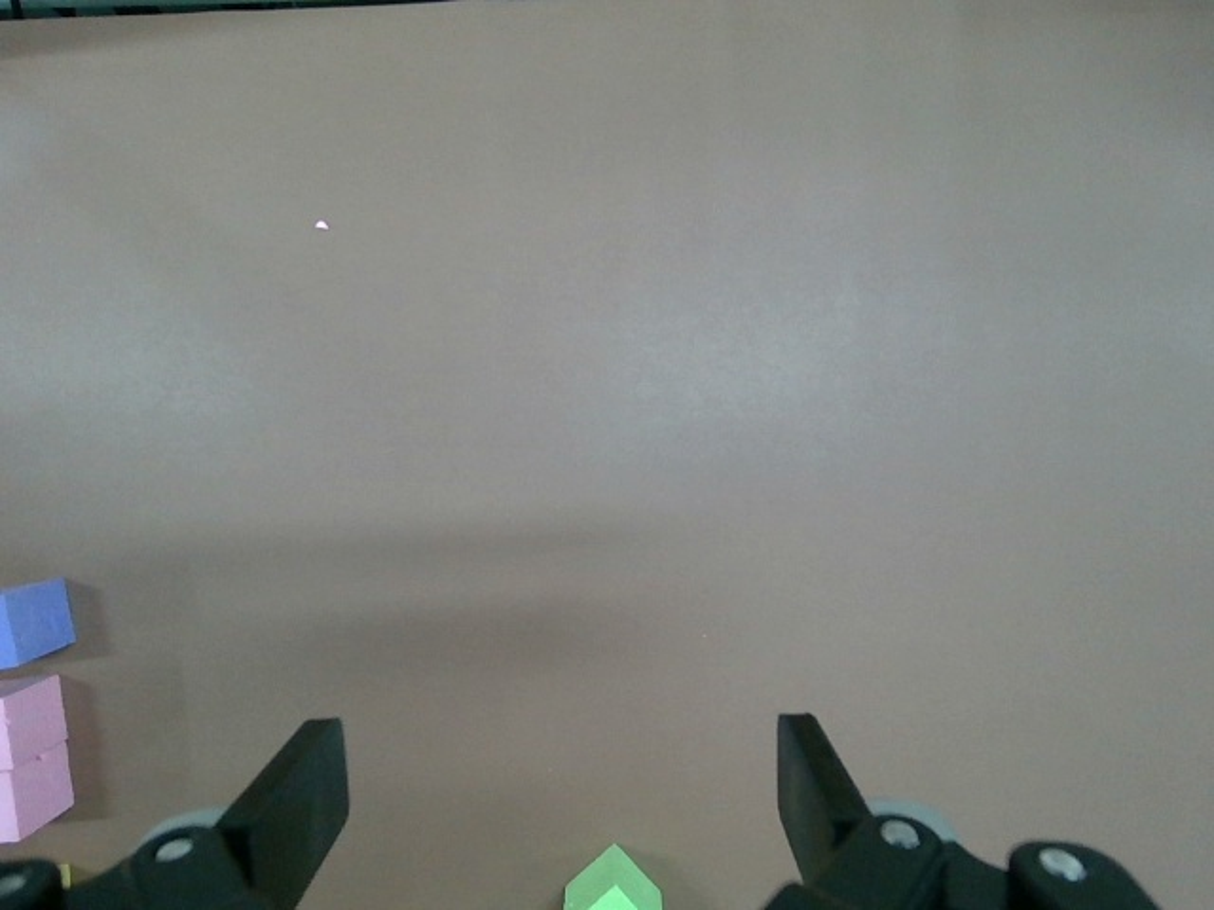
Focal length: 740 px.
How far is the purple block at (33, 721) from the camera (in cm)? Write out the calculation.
Actual size ≈ 6.6 cm
Opposite edges: (33, 677), (33, 757)
Size in pixels = 757 - 677 = 80 px
Depth = focal length * actual size / size in pixels = 740 * 6.6 / 80 = 61.0 cm
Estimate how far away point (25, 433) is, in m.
0.64
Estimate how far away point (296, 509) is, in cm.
63.8
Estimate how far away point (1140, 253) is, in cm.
60.4
